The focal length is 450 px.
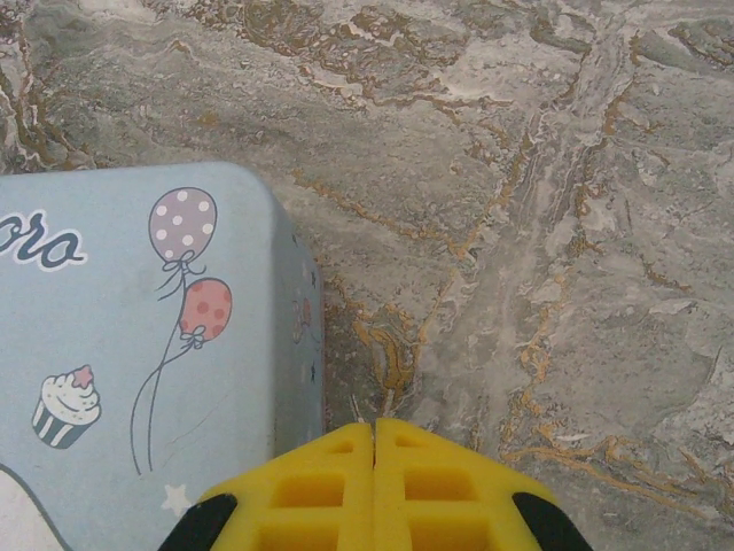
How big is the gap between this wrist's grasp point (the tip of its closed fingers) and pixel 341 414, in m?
0.068

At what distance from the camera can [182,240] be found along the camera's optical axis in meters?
0.102

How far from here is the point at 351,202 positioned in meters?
0.175

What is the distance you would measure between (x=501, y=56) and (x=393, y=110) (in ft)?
0.165

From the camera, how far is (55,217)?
0.345 ft

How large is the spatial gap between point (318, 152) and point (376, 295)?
63mm

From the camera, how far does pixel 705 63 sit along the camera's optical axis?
6.92 inches

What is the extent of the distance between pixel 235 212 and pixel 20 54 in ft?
0.596

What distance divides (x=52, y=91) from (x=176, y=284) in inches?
6.23

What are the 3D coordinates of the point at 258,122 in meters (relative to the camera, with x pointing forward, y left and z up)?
(0.185, 0.046, 0.064)

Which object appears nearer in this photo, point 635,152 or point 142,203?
point 142,203

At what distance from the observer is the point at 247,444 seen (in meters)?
0.093

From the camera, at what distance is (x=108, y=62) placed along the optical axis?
196 mm

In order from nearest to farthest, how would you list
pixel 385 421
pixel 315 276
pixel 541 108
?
pixel 385 421
pixel 315 276
pixel 541 108

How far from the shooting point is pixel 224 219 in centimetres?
10.3

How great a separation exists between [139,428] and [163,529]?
0.068 feet

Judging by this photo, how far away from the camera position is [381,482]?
0.067m

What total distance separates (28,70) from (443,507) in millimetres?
246

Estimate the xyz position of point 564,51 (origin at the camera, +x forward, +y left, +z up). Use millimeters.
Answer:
(181, -80, 92)

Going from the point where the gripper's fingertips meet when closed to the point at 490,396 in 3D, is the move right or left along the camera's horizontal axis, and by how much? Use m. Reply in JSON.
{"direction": "right", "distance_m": 0.042}

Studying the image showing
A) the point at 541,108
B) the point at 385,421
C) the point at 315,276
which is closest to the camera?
the point at 385,421

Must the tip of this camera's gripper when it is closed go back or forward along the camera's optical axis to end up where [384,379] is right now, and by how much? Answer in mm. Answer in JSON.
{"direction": "forward", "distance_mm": 67}

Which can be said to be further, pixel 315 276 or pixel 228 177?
pixel 315 276

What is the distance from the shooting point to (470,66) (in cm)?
18.3

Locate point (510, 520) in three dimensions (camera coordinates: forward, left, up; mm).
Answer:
(57, -18, -31)

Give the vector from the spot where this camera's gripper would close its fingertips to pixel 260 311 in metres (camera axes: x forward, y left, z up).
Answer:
(0.006, 0.025, 0.028)

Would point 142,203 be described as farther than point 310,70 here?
No
